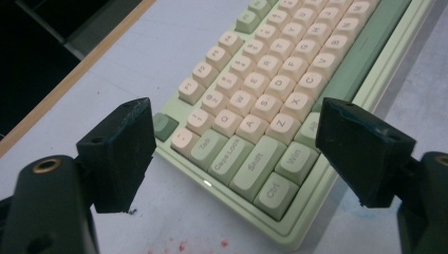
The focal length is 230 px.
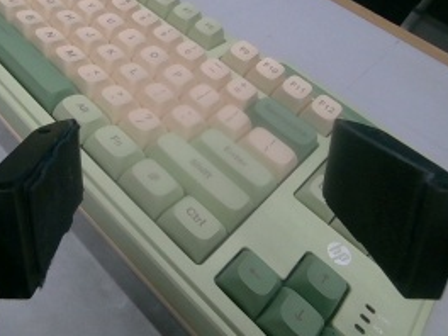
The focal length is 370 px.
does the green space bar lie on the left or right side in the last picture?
Left
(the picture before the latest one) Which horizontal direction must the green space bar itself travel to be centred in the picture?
Left
